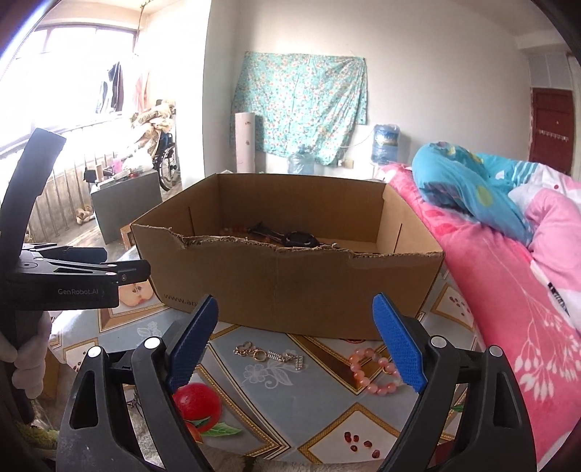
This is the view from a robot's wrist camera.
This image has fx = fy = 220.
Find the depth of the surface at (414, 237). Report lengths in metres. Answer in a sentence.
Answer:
The depth of the surface at (414, 237) is 0.209 m.
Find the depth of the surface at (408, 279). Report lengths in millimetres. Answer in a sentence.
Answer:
The surface at (408, 279) lies at roughly 164 mm from the camera.
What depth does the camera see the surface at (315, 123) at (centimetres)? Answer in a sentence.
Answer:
The distance from the camera to the surface at (315, 123) is 197.8 cm.
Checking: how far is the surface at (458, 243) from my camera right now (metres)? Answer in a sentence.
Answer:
The surface at (458, 243) lies at roughly 0.321 m from the camera.
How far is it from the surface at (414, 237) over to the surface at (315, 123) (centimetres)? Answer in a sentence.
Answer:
The Euclidean distance from the surface at (414, 237) to the surface at (315, 123) measures 210.0 cm.
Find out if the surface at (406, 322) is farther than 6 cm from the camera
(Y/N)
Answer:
Y
